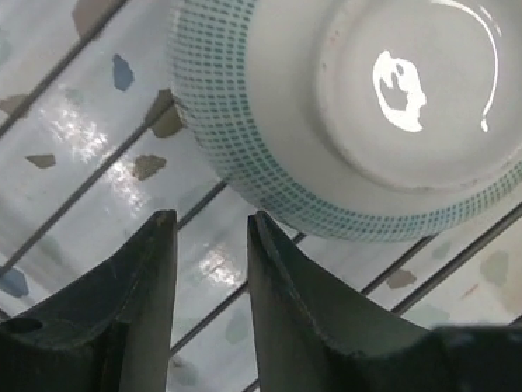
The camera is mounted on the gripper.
Prompt: How far from the tips of my gripper is the patterned bowl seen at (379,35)? Write numbers in words.
Response: seven centimetres

